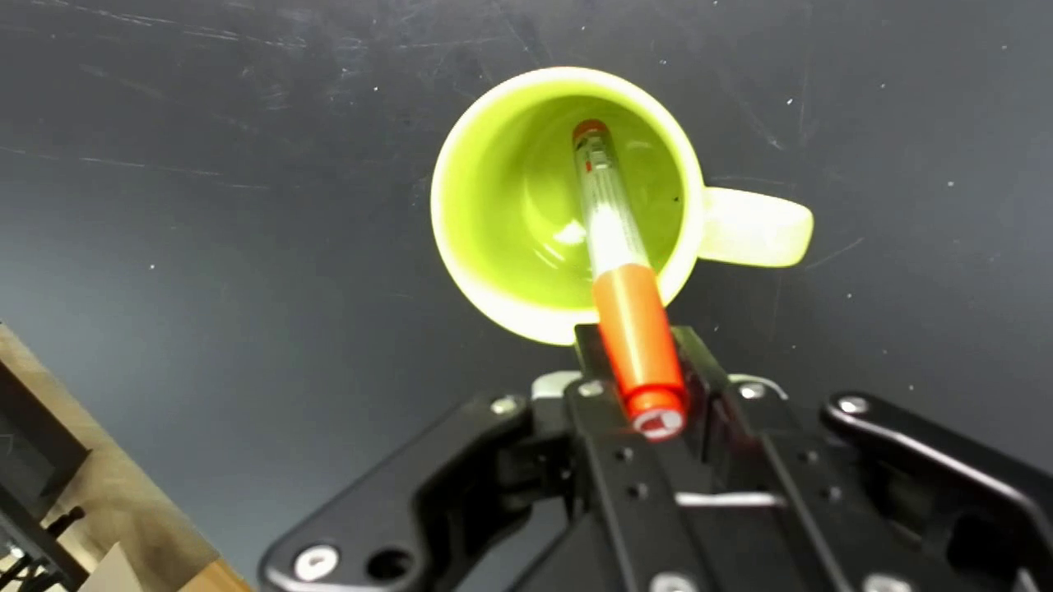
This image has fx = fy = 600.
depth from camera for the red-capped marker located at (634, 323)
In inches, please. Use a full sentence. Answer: Along the camera's viewing axis, the red-capped marker located at (634, 323) is 6.0 in out.
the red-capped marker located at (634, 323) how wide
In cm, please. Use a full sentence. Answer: The estimated width of the red-capped marker located at (634, 323) is 1.7 cm.
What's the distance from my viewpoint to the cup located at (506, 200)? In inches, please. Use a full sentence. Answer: The z-distance from the camera to the cup located at (506, 200) is 9.3 in.
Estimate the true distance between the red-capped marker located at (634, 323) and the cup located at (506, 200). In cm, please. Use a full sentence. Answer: The cup located at (506, 200) lies at a distance from the red-capped marker located at (634, 323) of about 10.1 cm.
